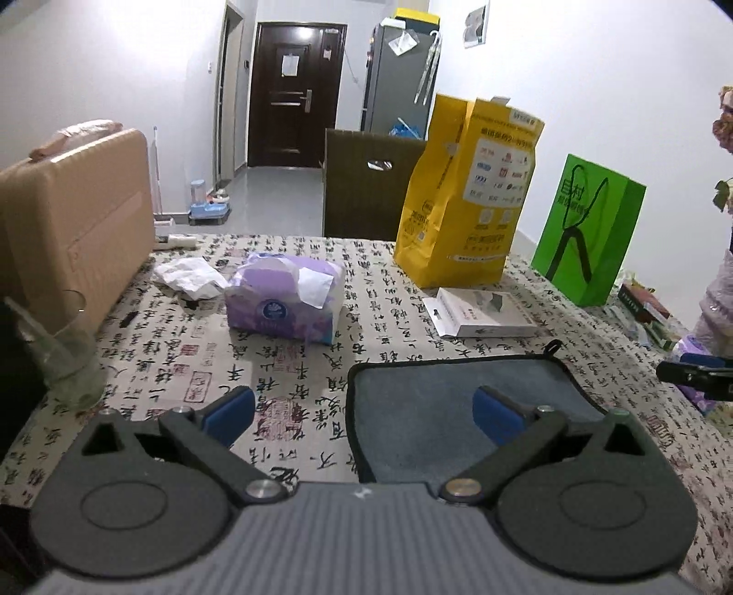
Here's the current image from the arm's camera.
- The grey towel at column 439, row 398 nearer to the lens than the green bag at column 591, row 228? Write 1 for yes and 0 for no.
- 1
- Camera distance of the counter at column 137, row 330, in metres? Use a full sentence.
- From where the picture was taken, the counter at column 137, row 330 is about 0.369 metres away.
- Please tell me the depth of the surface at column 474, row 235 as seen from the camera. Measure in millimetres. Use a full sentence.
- The distance from the camera to the surface at column 474, row 235 is 481 millimetres.
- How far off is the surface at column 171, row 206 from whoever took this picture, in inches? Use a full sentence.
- The surface at column 171, row 206 is at a depth of 93.6 inches.
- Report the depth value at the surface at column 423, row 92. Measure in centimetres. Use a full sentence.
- The depth of the surface at column 423, row 92 is 251.9 centimetres.
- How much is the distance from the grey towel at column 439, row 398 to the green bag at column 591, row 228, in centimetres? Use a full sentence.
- The actual distance between the grey towel at column 439, row 398 and the green bag at column 591, row 228 is close to 46.5 centimetres.
